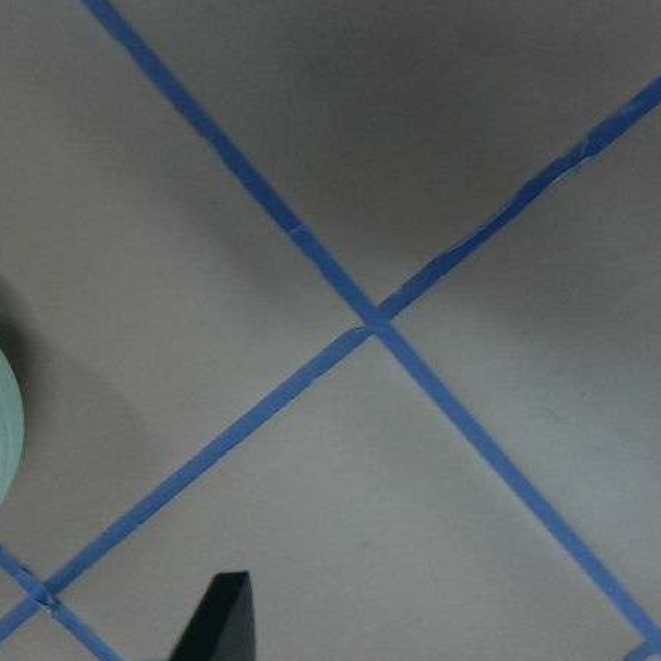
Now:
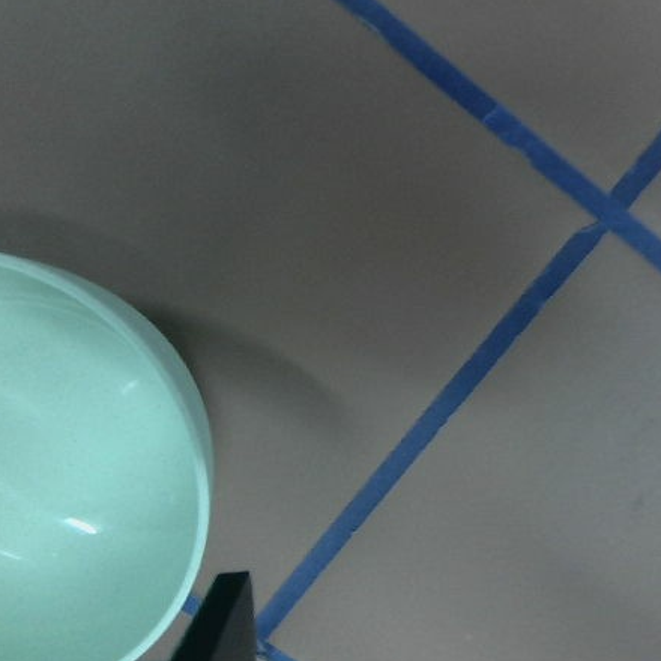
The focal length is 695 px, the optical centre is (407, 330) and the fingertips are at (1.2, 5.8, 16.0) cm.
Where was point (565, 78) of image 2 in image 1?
[357, 216]
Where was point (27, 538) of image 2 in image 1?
out of view
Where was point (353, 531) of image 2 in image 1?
[139, 524]
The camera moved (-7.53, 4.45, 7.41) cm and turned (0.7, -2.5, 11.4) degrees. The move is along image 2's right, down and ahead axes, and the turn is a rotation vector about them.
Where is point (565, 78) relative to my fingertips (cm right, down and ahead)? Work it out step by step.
In image 1: (357, 216)
Lens distortion: small
Corrected for the turn = (357, 216) rotated by (-0.7, 2.5, -11.4) degrees = (367, 234)
Shift in x = 367 - 565 = -198 px
Pixels from centre = 367 - 407 = -40 px
Depth = (focal length * move right - pixels from centre * move ahead) / shift = (695 * (-7.53) - (-40) * 7.41) / (-198) = (-5233.35 - (-296.4)) / (-198) = -4936.95 / (-198) = 24.9 cm
Right of the camera = (x - centre x) * depth / focal length = (565 - 407) * 24.9 / 695 = 5.7 cm
Down from the camera = (y - centre y) * depth / focal length = (78 - 330) * 24.9 / 695 = -9.0 cm
Offset = (right, down, depth) - fingertips = (5.7, -9.0, 24.9) - (1.2, 5.8, 16.0) = (4.5, -14.8, 8.9) cm
Between the fingers? no
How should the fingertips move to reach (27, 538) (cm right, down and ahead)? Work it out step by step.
In image 1: out of view, so can't triangulate
Depth: about 26.5 cm
Right of the camera = (x - centre x) * depth / focal length = (27 - 407) * 26.5 / 695 = -14.5 cm
Down from the camera = (y - centre y) * depth / focal length = (538 - 330) * 26.5 / 695 = 7.9 cm
Offset = (right, down, depth) - fingertips = (-14.5, 7.9, 26.5) - (1.2, 5.8, 16.0) = (-15.7, 2.1, 10.5) cm
Between the fingers? no
